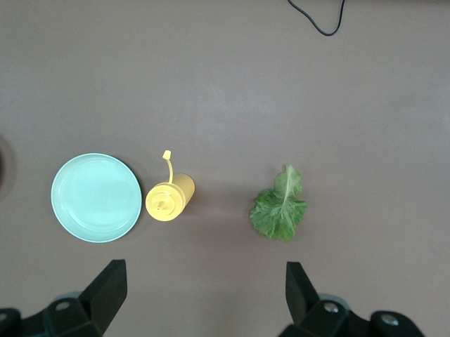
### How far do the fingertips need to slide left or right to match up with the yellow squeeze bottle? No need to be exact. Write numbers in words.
Left three inches

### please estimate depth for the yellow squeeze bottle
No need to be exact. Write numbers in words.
Seventeen inches

